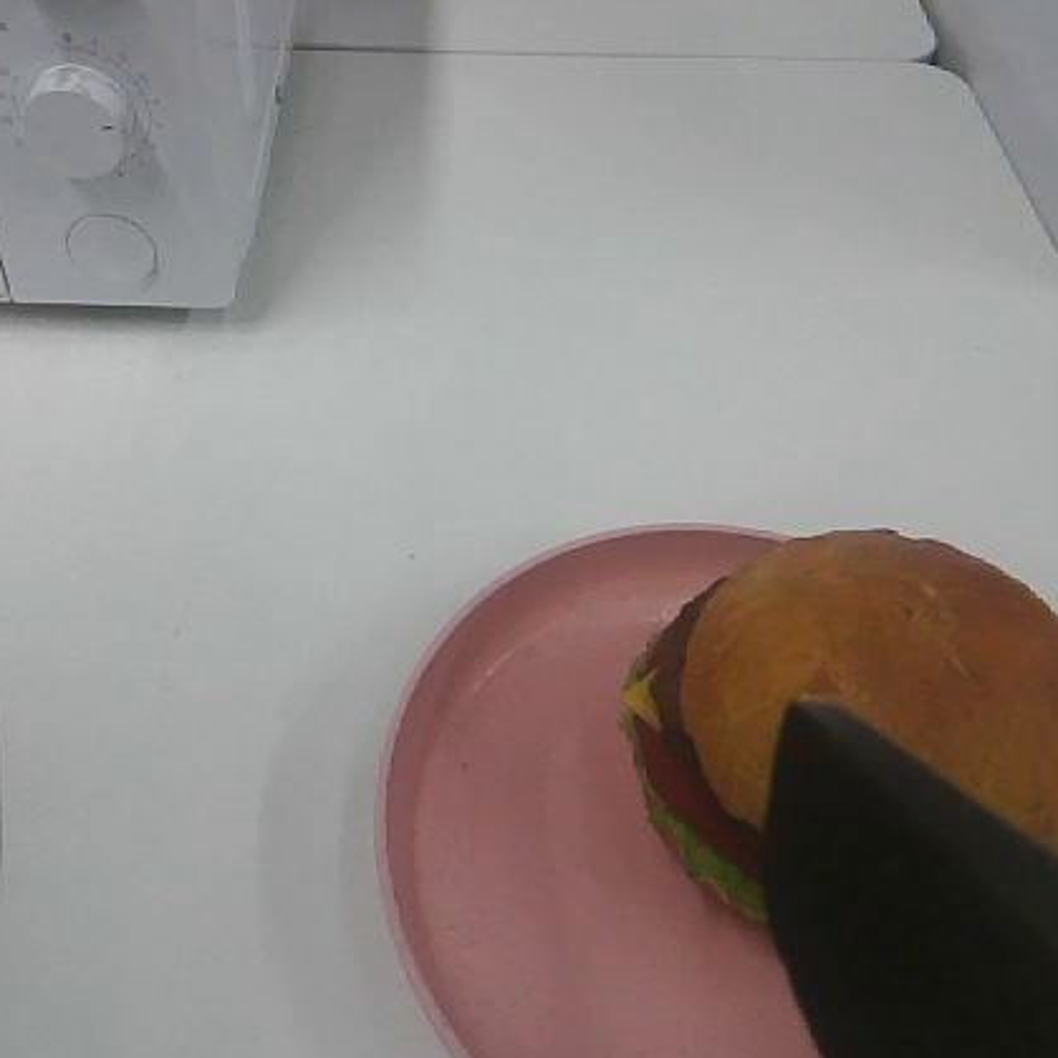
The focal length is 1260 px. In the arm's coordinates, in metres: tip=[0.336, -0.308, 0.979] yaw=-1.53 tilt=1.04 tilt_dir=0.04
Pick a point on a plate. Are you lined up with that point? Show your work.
Plate: pixel (521, 829)
Where the gripper would land, going straight down: below the picture
Gap right in the picture ~ 0.044 m
Gap up in the picture ~ 0.089 m
Picture right, in the arm's axes = (cos(yaw), sin(yaw)) = (cos(-1.53), sin(-1.53)) = (0.041, -0.999)
Picture up, in the arm's axes = (-sin(yaw), cos(yaw)) = (0.999, 0.041)
Move = gap right * picture right + gap up * picture up = 0.044 * (0.041, -0.999) + 0.089 * (0.999, 0.041) = (0.091, -0.040) m
Goal = tip + move = (0.336, -0.308) + (0.091, -0.040) = (0.427, -0.348) m
Distance to move = sqrt(0.091**2 + (-0.040)**2) = 0.099 m
Lined up (within 0.02 m)? 0.099 >= 0.02, so no
